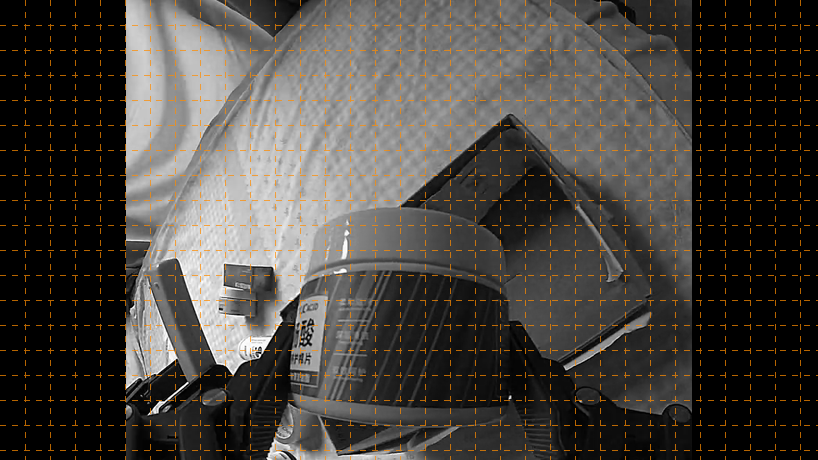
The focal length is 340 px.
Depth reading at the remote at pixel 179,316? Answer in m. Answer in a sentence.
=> The remote at pixel 179,316 is at a depth of 0.163 m.
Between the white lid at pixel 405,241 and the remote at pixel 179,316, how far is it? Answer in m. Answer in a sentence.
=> The distance of the remote at pixel 179,316 from the white lid at pixel 405,241 is about 0.160 m.
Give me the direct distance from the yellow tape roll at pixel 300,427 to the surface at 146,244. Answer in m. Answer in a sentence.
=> The Euclidean distance from the yellow tape roll at pixel 300,427 to the surface at 146,244 measures 1.278 m.
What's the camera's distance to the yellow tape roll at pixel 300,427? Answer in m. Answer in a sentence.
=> The yellow tape roll at pixel 300,427 lies at roughly 0.413 m from the camera.
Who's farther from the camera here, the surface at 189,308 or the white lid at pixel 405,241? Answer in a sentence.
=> Of the surface at 189,308 and the white lid at pixel 405,241, the one farther from the camera is the surface at 189,308.
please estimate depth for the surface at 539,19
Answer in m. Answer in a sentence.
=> As far as I can tell, the surface at 539,19 is 0.327 m from the camera.
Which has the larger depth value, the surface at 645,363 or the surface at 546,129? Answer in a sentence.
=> Of the surface at 645,363 and the surface at 546,129, the more distant from the viewpoint is the surface at 546,129.
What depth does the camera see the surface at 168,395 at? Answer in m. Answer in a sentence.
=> From where the picture was taken, the surface at 168,395 is about 0.183 m away.
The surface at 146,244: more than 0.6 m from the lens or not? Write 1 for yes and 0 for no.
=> 1
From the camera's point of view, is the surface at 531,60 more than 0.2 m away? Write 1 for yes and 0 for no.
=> 1
